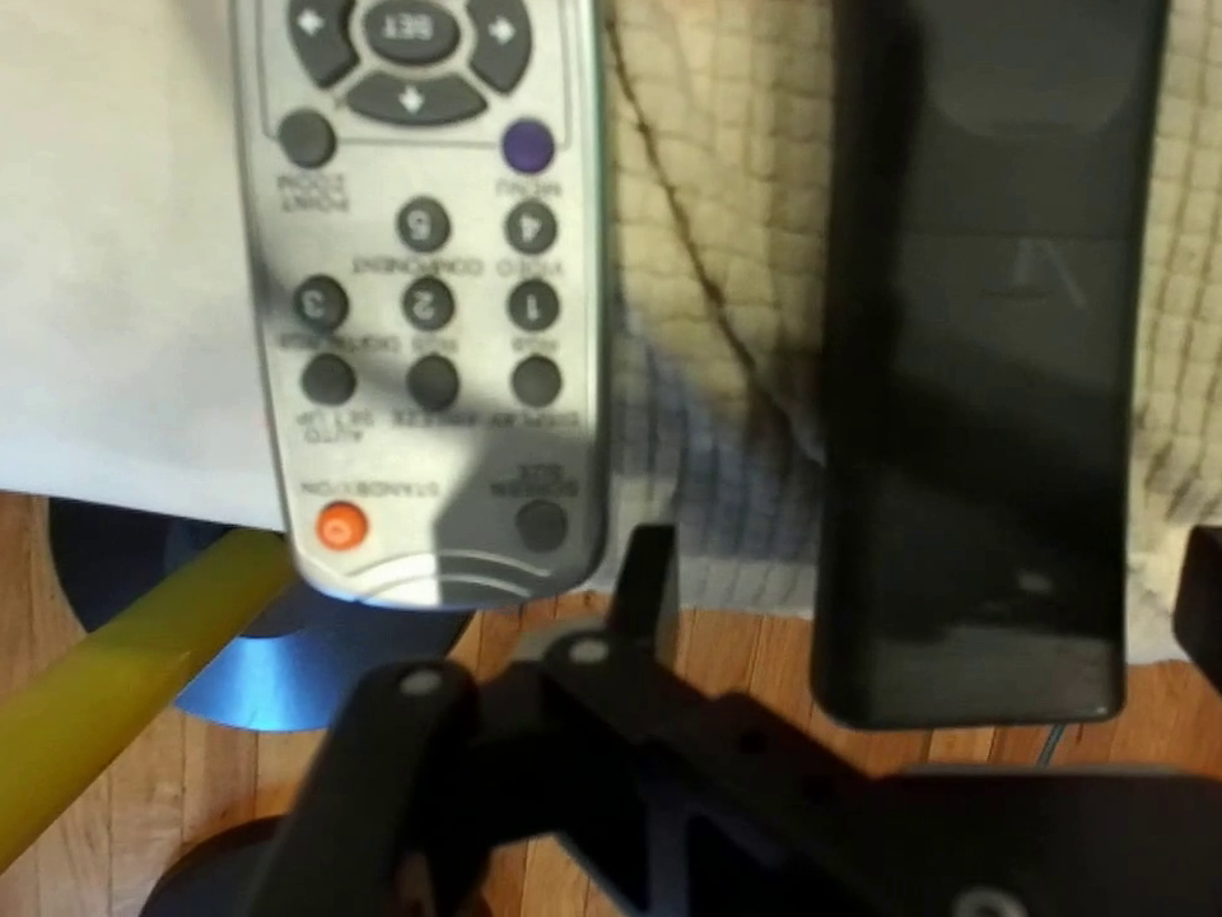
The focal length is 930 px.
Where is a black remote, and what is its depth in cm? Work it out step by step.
Location: (983, 382)
Edge pixels: (821, 356), (1133, 370)
Size in the image = sqrt((1133 - 821)**2 + (370 - 356)**2) = 312 px
Physical size ~ 5.0 cm
Depth = focal length * physical size / size in the image = 930 * 5.0 / 312 = 14.9 cm
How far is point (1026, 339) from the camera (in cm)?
14.6
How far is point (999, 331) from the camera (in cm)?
14.5
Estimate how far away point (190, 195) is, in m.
0.147
